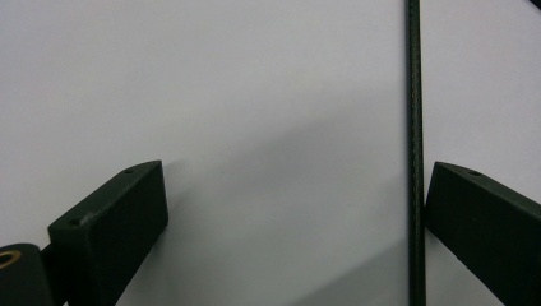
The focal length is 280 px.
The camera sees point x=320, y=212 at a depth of 0.114 metres.
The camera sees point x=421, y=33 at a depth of 0.133 metres.
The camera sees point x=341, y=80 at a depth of 0.127 metres.
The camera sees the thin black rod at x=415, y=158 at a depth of 0.117 metres.
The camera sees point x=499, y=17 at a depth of 0.134 metres.
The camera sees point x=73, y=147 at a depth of 0.123 metres.
